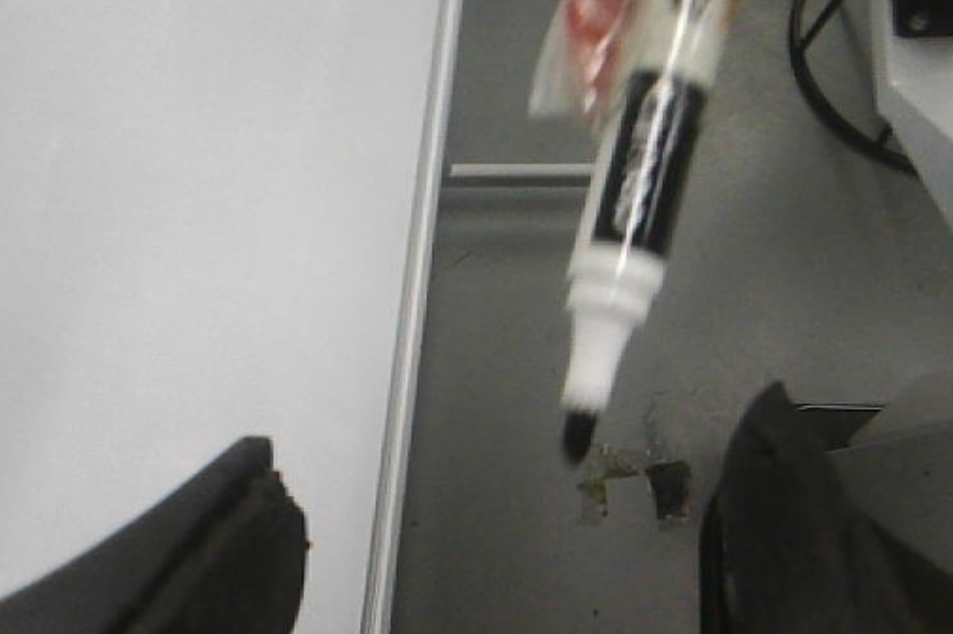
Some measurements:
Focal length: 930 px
<question>Looking at the wrist feed, should the fingers be moved up or down to point at the whiteboard at (172, 80)?</question>
<answer>Up</answer>
<question>How much more forward travel do the fingers need to be level with the whiteboard at (172, 80)? No need to be exact.</question>
<answer>318 mm</answer>
<question>Which way is the whiteboard at (172, 80) from the fingertips, left or right, and how far? No need to be exact.</question>
<answer>142 mm to the left</answer>
